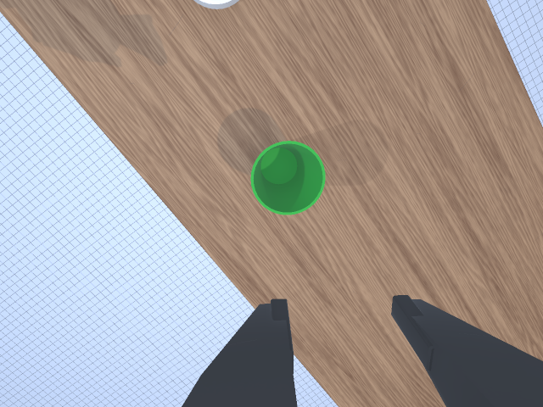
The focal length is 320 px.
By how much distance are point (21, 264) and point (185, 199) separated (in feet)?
4.347

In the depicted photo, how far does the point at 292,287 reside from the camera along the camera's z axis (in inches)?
19.71

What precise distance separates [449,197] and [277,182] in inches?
10.43

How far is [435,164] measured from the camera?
46.8cm

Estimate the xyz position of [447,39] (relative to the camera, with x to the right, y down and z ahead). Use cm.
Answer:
(23.6, -22.0, 42.6)

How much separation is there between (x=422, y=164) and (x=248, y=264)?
0.298 m

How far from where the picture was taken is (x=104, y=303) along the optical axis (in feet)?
4.667

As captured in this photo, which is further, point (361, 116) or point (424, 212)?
point (424, 212)

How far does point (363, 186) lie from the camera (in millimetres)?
468

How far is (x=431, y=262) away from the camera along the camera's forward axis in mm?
509

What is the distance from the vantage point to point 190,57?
0.407m

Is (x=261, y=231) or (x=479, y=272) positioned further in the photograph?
(x=479, y=272)

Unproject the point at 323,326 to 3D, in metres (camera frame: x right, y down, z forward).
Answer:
(0.086, 0.204, 0.523)

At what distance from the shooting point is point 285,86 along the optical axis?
1.394 feet

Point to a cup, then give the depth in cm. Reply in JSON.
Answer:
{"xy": [288, 177], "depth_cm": 45.2}

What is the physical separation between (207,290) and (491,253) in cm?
117.7

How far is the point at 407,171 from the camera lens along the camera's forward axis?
468mm

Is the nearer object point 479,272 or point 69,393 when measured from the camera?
point 479,272
